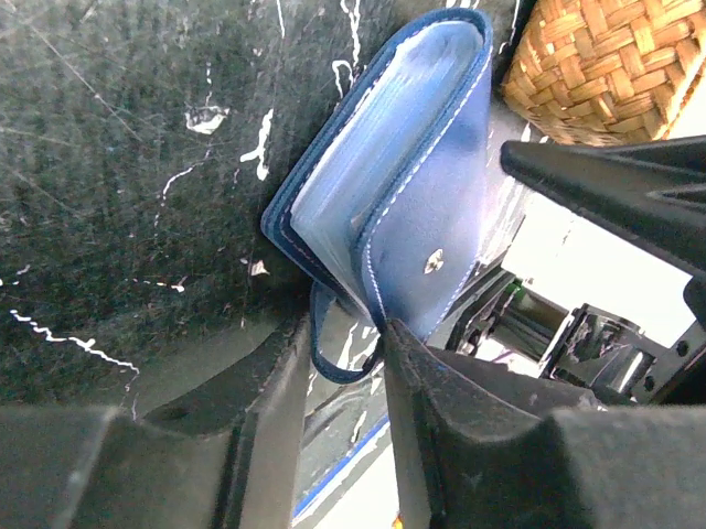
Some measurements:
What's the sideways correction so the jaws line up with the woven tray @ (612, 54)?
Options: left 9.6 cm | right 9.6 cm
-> right 9.6 cm
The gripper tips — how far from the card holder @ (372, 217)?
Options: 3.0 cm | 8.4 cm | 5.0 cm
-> 5.0 cm
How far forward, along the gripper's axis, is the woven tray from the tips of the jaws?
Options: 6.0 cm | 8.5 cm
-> 8.5 cm
